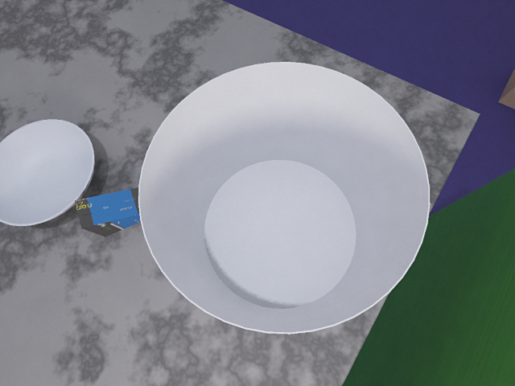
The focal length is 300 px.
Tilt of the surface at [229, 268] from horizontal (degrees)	0
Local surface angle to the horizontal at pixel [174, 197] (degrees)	87
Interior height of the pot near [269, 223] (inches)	8
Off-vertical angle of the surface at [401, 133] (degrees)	2
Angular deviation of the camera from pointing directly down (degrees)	20
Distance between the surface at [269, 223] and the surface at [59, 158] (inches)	15
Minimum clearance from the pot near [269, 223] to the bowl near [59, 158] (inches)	7
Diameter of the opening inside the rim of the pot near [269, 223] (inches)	10
